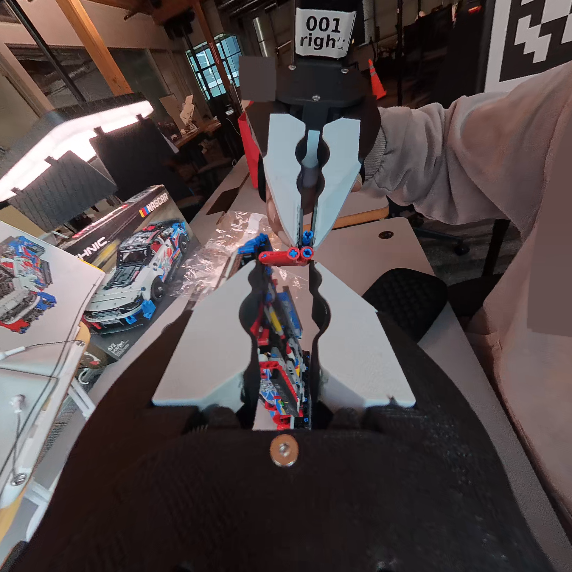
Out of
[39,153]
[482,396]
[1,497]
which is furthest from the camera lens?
[39,153]

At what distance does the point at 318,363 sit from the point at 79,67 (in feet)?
21.707

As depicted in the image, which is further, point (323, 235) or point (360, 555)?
point (323, 235)

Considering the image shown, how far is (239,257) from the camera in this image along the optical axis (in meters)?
0.223

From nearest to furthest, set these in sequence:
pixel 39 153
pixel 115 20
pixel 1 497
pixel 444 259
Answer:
pixel 1 497
pixel 39 153
pixel 444 259
pixel 115 20

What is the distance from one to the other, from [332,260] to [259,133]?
0.477 metres

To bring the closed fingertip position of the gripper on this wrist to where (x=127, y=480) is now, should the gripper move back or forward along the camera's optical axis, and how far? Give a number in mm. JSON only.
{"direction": "back", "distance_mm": 107}

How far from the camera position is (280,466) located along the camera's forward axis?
0.049m

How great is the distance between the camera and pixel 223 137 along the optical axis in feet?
12.950

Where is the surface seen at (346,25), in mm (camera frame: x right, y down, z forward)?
(41, -175, 161)

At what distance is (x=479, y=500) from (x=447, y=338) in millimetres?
406

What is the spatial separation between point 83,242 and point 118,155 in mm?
226

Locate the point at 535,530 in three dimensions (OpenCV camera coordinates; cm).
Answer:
(23.8, 23.3, 22.9)

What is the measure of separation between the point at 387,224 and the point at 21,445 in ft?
2.532

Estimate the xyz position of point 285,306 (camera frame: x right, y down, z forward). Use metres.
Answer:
(-0.001, 0.026, 0.301)

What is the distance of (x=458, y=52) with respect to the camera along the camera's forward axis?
0.985 metres

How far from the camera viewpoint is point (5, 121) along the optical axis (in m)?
3.281

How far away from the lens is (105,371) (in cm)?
57.2

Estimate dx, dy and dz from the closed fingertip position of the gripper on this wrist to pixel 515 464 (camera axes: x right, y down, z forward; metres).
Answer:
(0.251, 0.211, 0.111)

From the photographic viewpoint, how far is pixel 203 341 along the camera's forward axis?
0.081m

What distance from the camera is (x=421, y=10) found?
14.798ft

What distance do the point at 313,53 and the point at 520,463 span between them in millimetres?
447

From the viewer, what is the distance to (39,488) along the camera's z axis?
30.5 cm

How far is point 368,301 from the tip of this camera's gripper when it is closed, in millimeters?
350

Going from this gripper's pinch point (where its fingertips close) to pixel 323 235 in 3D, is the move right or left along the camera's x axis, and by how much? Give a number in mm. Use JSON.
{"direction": "right", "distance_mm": 22}

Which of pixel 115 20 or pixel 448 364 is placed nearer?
pixel 448 364

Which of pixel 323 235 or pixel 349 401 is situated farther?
pixel 323 235
